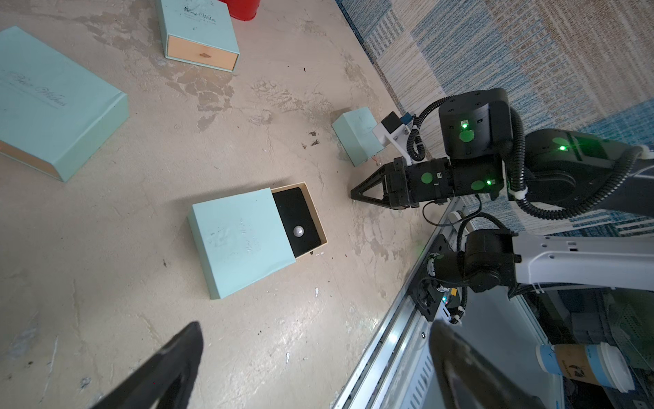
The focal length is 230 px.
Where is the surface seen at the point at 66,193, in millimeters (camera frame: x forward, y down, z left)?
(196, -9, 232)

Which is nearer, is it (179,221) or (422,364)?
(179,221)

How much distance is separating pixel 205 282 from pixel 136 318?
2.37 inches

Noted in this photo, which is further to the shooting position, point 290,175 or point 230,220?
point 290,175

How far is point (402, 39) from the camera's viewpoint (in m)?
0.621

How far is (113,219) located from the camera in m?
0.210

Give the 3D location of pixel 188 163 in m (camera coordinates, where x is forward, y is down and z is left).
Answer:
(0.266, -0.046, 0.165)

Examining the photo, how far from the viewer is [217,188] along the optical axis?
0.278 metres

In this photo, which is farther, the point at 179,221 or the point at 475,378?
the point at 179,221

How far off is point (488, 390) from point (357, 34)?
2.646 ft

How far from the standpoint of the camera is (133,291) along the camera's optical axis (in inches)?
7.93

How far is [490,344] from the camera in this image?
53.5 cm

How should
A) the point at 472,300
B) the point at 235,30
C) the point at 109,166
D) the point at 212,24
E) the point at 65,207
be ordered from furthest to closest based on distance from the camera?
the point at 472,300, the point at 235,30, the point at 212,24, the point at 109,166, the point at 65,207

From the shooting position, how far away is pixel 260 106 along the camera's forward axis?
35.7 cm

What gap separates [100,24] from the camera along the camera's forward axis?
254 mm

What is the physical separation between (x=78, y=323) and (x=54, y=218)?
0.085 metres

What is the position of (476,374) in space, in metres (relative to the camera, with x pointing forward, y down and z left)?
(0.073, 0.048, -0.045)

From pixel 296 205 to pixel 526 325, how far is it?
2.512 ft

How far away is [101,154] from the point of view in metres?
0.219

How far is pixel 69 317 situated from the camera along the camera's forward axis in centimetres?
17.3

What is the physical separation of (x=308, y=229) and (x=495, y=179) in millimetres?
247

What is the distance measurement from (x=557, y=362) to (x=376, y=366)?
58.6 cm

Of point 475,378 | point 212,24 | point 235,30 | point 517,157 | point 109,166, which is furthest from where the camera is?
point 235,30
